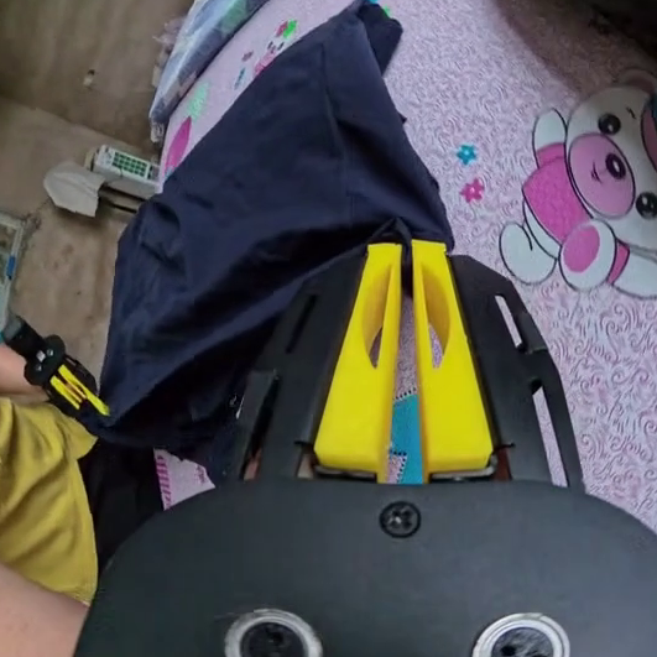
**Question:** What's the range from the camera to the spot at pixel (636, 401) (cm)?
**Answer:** roughly 14.6 centimetres

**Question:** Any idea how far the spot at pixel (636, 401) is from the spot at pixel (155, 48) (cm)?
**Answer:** roughly 387.4 centimetres

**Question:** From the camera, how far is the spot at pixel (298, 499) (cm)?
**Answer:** roughly 5.6 centimetres

